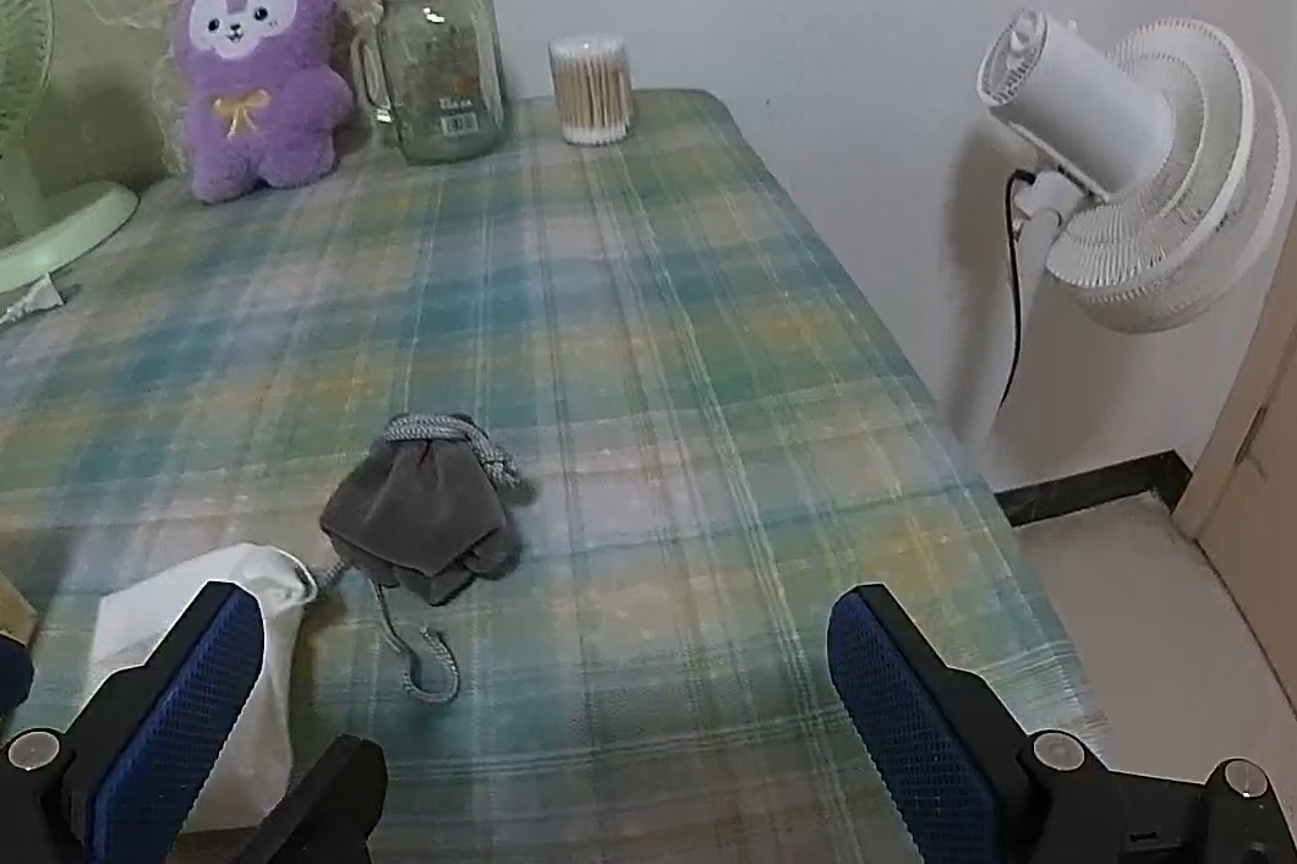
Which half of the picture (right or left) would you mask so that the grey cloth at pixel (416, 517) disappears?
Left.
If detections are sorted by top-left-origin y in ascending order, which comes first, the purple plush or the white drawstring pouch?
The purple plush.
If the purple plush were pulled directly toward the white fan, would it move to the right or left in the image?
Right.
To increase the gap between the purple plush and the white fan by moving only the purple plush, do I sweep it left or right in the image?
Left.
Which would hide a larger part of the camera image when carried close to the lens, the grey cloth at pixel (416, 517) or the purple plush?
The purple plush.
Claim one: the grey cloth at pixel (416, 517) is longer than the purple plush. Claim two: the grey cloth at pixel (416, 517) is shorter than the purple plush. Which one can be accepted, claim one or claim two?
Claim two.
